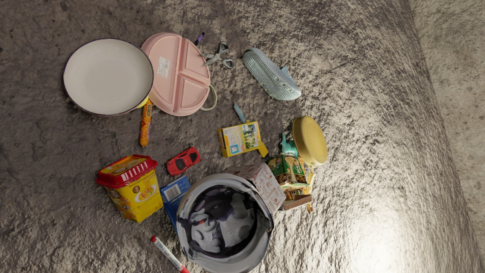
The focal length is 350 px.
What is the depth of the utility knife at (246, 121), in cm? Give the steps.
Opposite edges: (234, 102), (267, 157)
Real size across the line of sight ≈ 20.7 cm
Size in the image = sqrt((267 - 234)^2 + (157 - 102)^2) = 64 px
Depth = focal length * real size / size in the image = 350 * 20.7 / 64 = 113.2 cm
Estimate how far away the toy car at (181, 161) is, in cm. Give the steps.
Opposite edges: (167, 171), (198, 152)
Real size across the line of sight ≈ 9.6 cm
Size in the image = sqrt((198 - 167)^2 + (171 - 152)^2) = 36 px
Depth = focal length * real size / size in the image = 350 * 9.6 / 36 = 93.3 cm
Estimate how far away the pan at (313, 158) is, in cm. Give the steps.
Opposite edges: (294, 119), (311, 193)
Real size across the line of sight ≈ 27.6 cm
Size in the image = sqrt((311 - 294)^2 + (193 - 119)^2) = 76 px
Depth = focal length * real size / size in the image = 350 * 27.6 / 76 = 127.1 cm
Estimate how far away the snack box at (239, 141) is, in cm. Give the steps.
Opposite edges: (220, 144), (264, 144)
Real size across the line of sight ≈ 13.5 cm
Size in the image = 264 - 220 = 44 px
Depth = focal length * real size / size in the image = 350 * 13.5 / 44 = 107.4 cm
